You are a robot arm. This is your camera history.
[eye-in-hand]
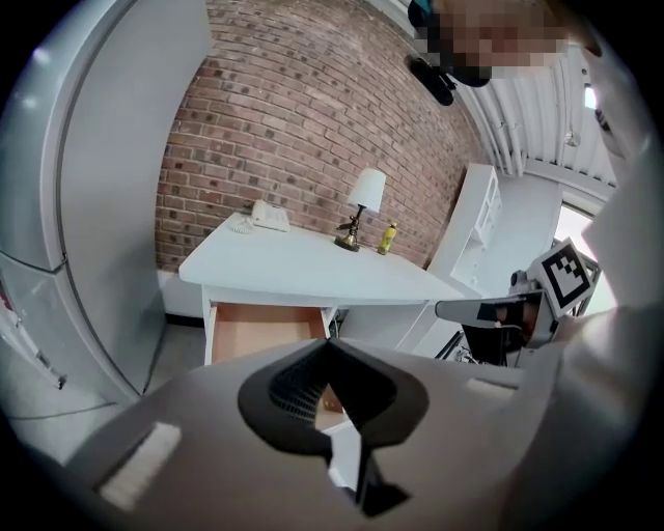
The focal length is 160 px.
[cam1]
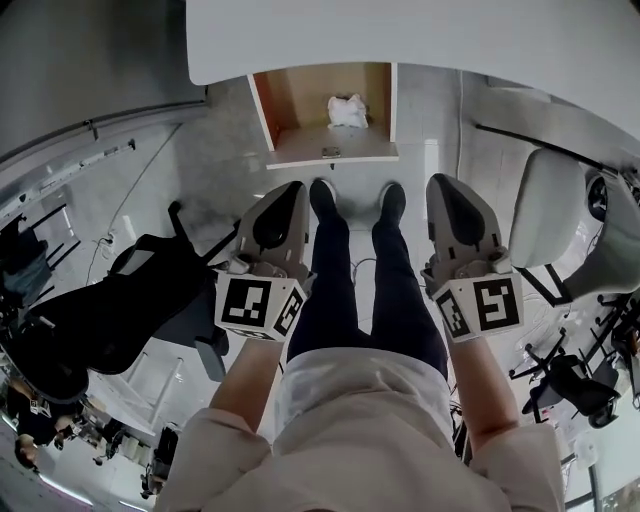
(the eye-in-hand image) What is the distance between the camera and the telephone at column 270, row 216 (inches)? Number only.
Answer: 24.4
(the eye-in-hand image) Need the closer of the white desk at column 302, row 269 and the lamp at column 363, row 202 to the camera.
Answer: white desk
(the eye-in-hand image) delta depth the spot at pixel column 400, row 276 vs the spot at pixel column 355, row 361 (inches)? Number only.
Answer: 21.8
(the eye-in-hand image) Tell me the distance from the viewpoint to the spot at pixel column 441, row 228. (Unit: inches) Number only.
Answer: 57.6
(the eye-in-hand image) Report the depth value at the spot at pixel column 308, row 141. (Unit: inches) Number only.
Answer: 26.0
